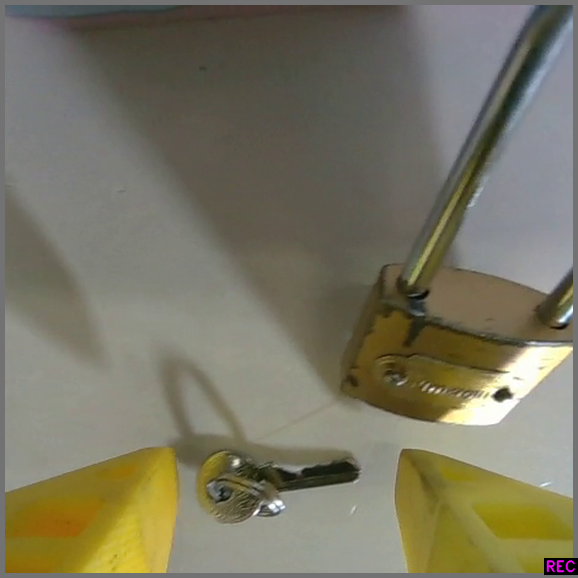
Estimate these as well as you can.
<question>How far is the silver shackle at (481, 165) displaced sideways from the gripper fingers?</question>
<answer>About 20 mm right.</answer>
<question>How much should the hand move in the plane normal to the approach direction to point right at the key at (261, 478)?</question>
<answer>6 mm left and 8 mm down in the gripper's frame.</answer>
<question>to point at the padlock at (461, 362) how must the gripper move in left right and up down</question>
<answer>25 mm right and 33 mm up, roughly.</answer>
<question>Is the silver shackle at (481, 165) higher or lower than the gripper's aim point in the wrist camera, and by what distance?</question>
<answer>Offset is 62 mm up.</answer>
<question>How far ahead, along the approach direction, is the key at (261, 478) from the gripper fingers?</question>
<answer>About 5 mm, forward only.</answer>
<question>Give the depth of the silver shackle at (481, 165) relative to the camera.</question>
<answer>The camera is 52 mm from the silver shackle at (481, 165).</answer>
